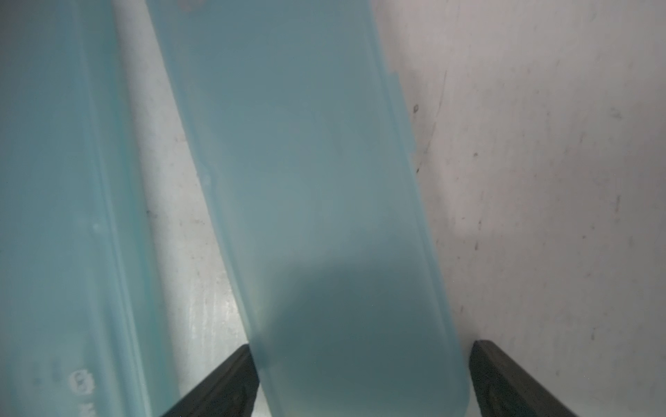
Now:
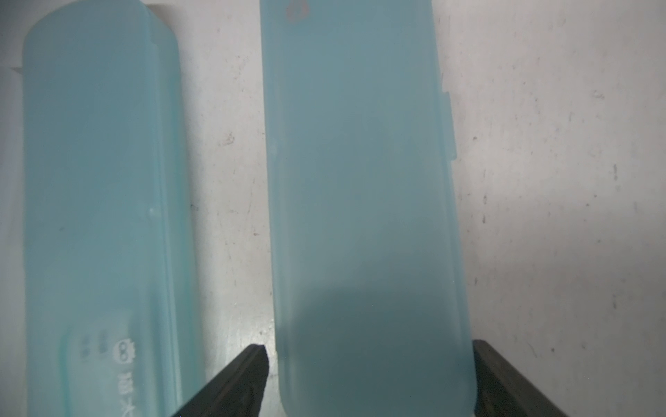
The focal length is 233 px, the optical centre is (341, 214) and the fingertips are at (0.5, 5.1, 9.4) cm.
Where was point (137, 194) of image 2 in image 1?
[79, 205]
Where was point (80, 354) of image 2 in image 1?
[32, 383]
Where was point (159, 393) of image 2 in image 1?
[125, 413]
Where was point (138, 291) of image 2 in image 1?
[89, 313]
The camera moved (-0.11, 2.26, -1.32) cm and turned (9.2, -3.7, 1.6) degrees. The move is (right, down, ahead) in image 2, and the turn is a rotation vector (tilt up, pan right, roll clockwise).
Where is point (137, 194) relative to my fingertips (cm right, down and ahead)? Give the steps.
Same point in image 1: (79, 205)
Lens distortion: small
Without the rotation = (79, 205) rotated by (-9.2, 3.7, -1.6) degrees = (109, 249)
Shift in y = 249 - 194 = 55 px
Pixels from centre = 249 - 214 = 35 px
Depth = (focal length × move down - pixels from centre × move ahead) / shift = (233 × 2.26 - 35 × (-1.32)) / 55 = (526.58 - (-46.2)) / 55 = 572.78 / 55 = 10.4 cm
Right of the camera = (x - centre x) × depth / focal length = (137 - 341) × 10.4 / 233 = -9.1 cm
Down from the camera = (y - centre y) × depth / focal length = (194 - 214) × 10.4 / 233 = -0.9 cm
Offset = (right, down, depth) - fingertips = (-9.1, -0.9, 10.4) - (0.5, 5.1, 9.4) = (-9.6, -6.0, 1.0) cm
Between the fingers? no
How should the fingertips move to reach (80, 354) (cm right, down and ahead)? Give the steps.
Same point in image 1: (32, 383)
Lens distortion: small
Without the rotation = (32, 383) rotated by (-9.2, 3.7, -1.6) degrees = (37, 439)
Shift in y = 439 - 354 = 85 px
Pixels from centre = 439 - 214 = 225 px
Depth = (focal length × move down - pixels from centre × move ahead) / shift = (233 × 2.26 - 225 × (-1.32)) / 85 = (526.58 - (-297)) / 85 = 823.58 / 85 = 9.7 cm
Right of the camera ≈ -10.9 cm
Down from the camera ≈ 5.4 cm
Offset = (right, down, depth) - fingertips = (-10.9, 5.4, 9.7) - (0.5, 5.1, 9.4) = (-11.4, 0.3, 0.3) cm
Between the fingers? no
